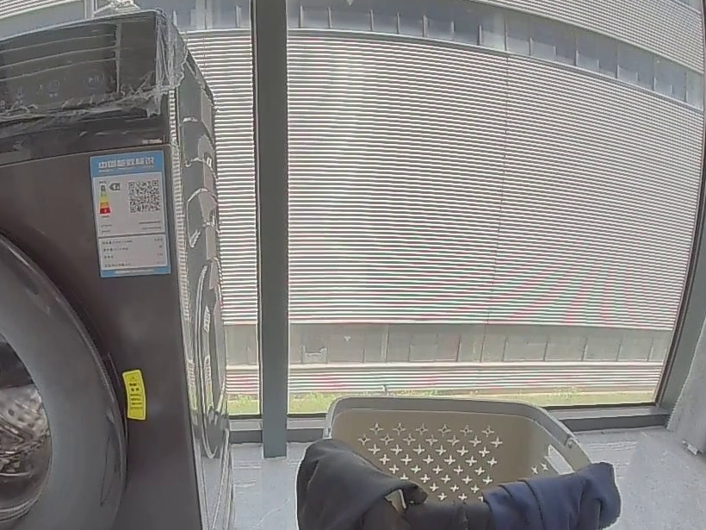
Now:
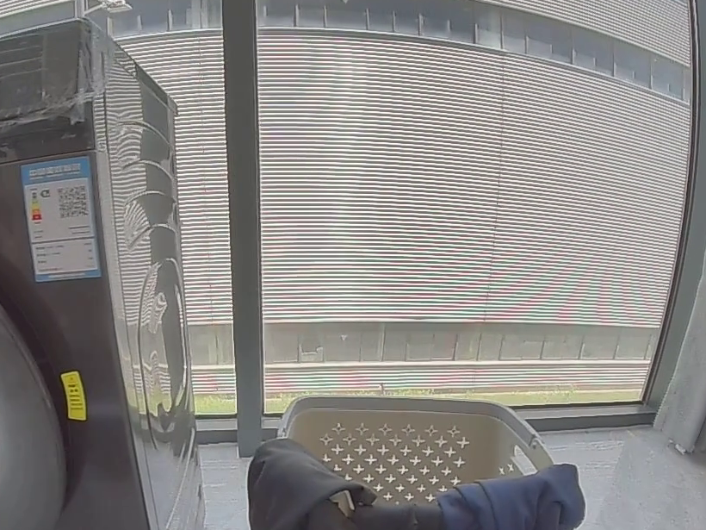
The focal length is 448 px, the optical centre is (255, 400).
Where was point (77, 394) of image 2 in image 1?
[137, 393]
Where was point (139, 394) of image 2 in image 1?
[195, 393]
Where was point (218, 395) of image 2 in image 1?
[244, 396]
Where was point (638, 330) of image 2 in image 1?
[643, 332]
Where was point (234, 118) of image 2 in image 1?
[259, 118]
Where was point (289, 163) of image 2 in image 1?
[316, 165]
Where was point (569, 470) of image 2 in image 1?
[606, 469]
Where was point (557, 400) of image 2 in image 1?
[562, 401]
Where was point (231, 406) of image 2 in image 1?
[255, 406]
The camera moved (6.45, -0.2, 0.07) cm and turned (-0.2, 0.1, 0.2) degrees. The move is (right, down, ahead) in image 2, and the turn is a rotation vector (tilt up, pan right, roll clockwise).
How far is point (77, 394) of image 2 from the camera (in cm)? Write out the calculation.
Same point in image 1: (137, 393)
Lens distortion: too large to triangulate
Depth by eye ≈ 44.9 cm
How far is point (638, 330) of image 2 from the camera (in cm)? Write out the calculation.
Same point in image 1: (643, 332)
Lens distortion: too large to triangulate
Depth by eye ≈ 126.6 cm
